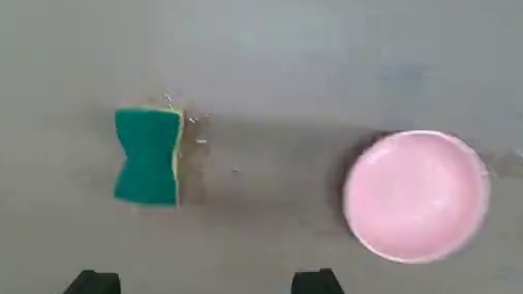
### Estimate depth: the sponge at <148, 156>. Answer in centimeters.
42 centimeters, roughly.

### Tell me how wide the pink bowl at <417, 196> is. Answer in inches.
That'd be about 5 inches.

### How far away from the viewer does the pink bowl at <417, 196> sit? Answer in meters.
The depth is 0.43 meters.

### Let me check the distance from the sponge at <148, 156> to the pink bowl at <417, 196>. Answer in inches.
Roughly 11 inches in a straight line.

